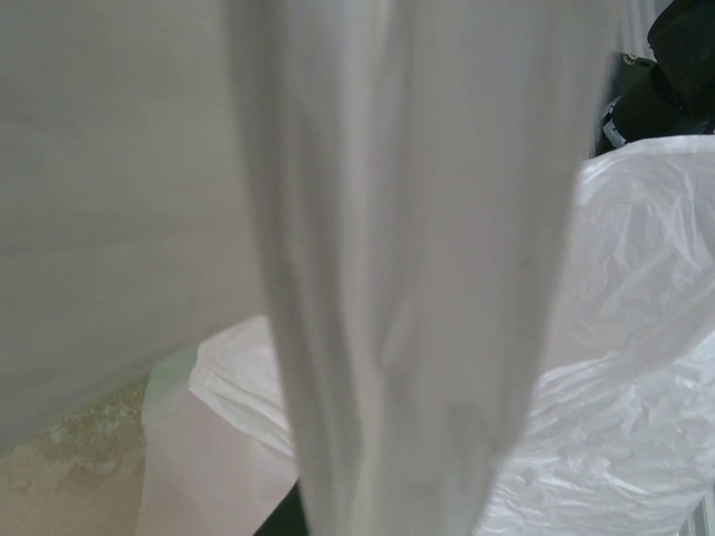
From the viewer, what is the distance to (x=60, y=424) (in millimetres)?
280

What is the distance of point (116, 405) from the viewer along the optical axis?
0.946 ft

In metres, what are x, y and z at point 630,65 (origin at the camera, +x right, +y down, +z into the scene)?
(0.287, -0.206, 0.444)

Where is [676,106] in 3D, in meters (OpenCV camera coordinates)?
(0.249, -0.122, 0.331)

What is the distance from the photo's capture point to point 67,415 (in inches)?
11.12

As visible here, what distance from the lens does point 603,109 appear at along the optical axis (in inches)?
16.58

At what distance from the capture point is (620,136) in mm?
397

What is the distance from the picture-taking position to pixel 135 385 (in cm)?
29.4

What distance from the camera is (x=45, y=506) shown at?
0.264 meters

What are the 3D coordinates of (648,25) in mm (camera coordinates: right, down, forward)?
(331, -269, 483)

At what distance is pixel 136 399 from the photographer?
291 millimetres

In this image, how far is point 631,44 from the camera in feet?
1.543
